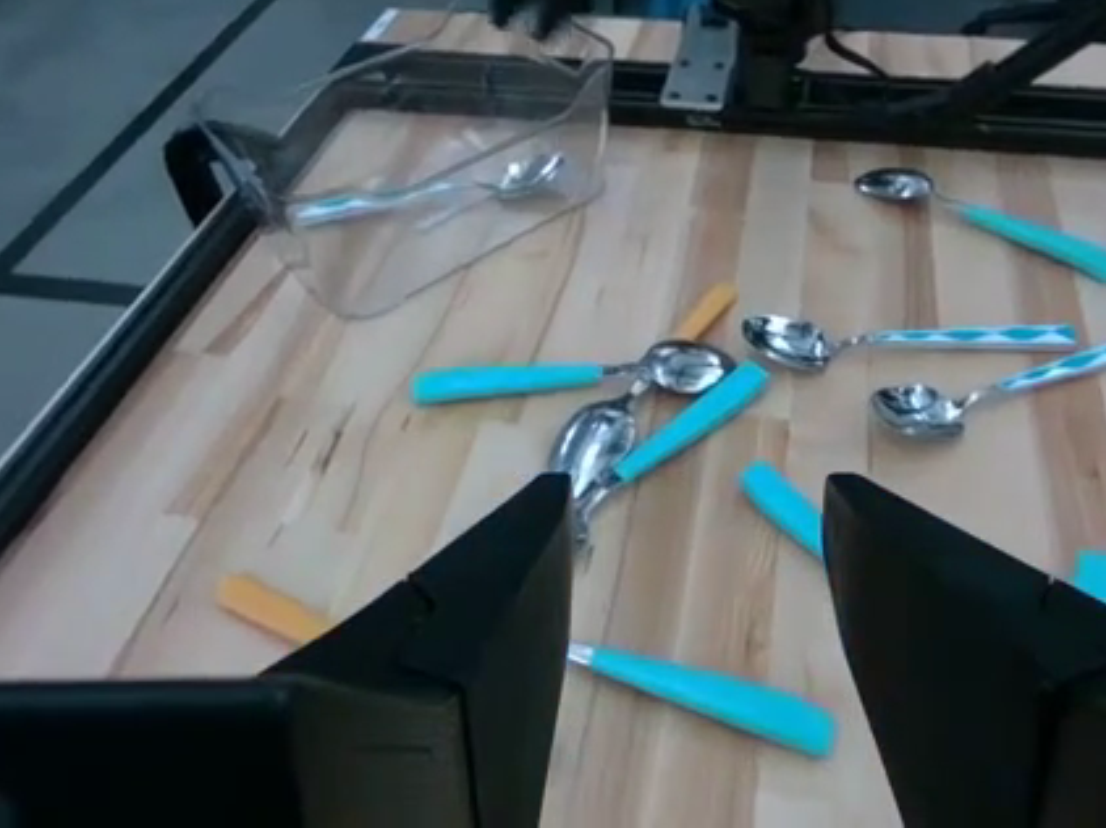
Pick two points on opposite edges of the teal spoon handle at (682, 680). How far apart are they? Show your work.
Actual span: about 11.1 cm
Edges: (595, 647), (835, 738)
Span in pixels = sqrt((835 - 595)^2 + (738 - 647)^2) = 257 px
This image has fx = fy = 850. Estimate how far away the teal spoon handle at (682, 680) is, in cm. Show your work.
Distance from the camera = focal length * actual span / span in pixels = 850 * 11.1 / 257 = 36.7 cm
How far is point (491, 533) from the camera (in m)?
0.09
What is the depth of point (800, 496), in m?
0.44
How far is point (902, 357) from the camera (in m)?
0.52
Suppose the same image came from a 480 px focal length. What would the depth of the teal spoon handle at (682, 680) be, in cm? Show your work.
Distance from the camera = focal length * actual span / span in pixels = 480 * 11.1 / 257 = 20.7 cm
